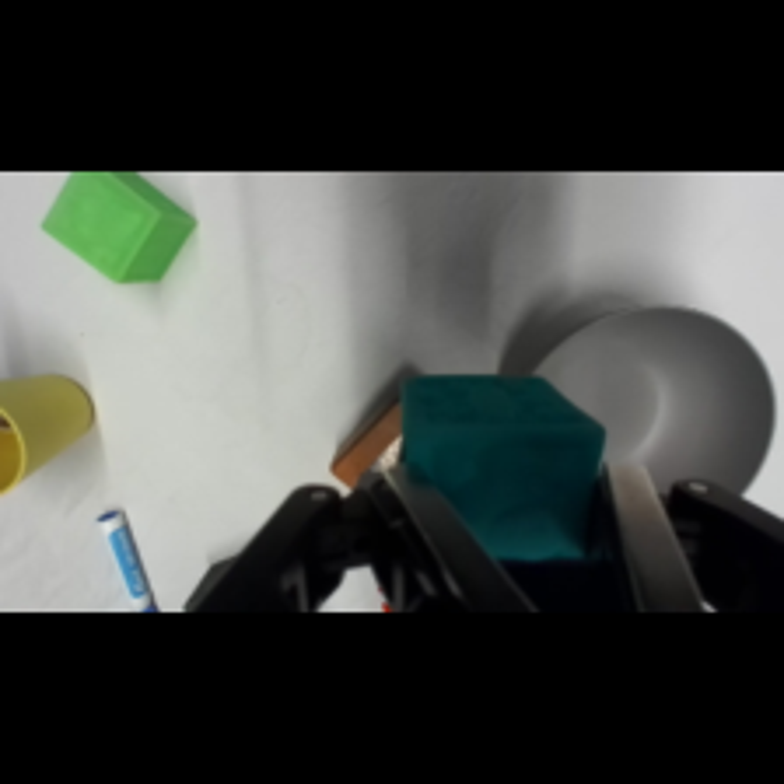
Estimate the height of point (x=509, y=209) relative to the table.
around 0.000 meters
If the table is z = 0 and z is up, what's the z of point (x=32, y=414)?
around 0.064 meters
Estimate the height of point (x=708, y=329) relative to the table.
around 0.047 meters
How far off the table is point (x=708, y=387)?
around 0.022 meters
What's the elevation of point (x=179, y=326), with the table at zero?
around 0.000 meters
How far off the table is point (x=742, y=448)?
around 0.041 meters
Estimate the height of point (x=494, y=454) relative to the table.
around 0.228 meters
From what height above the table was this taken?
around 0.333 meters
